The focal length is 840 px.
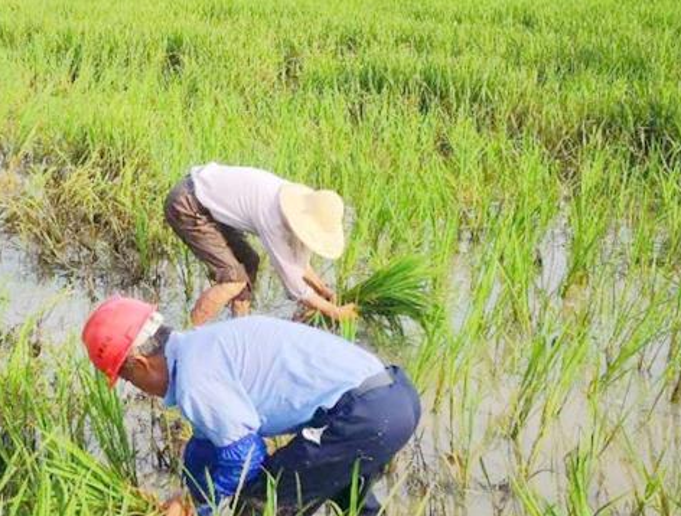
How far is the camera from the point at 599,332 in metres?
2.86

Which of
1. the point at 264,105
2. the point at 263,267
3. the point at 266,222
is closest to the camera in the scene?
the point at 266,222

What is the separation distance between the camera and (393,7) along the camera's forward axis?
30.7 feet

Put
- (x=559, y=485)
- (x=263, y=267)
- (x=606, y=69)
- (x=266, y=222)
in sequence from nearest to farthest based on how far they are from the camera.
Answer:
(x=559, y=485)
(x=266, y=222)
(x=263, y=267)
(x=606, y=69)

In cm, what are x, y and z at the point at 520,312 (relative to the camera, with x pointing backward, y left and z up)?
(-282, -58, -18)

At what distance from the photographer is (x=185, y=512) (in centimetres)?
169

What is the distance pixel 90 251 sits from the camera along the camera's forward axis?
11.4ft

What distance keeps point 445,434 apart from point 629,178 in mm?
2314

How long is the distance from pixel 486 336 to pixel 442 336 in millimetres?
360

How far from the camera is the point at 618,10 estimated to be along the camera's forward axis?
29.1ft

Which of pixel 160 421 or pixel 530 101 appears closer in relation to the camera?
pixel 160 421

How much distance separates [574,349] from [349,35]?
5534 mm

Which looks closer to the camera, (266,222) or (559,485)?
(559,485)

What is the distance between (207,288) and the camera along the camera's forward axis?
10.6 feet

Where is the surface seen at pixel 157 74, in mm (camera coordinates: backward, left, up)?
(-5910, 1301, 1312)

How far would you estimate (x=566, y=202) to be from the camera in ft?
13.5

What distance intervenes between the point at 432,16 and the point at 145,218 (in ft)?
19.8

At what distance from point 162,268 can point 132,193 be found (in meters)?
0.47

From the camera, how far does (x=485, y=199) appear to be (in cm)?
361

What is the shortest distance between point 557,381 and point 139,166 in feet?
7.94

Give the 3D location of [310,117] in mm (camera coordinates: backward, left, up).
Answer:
(-4737, 169, 792)

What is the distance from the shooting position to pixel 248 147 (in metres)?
3.98

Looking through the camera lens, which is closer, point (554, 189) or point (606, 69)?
point (554, 189)
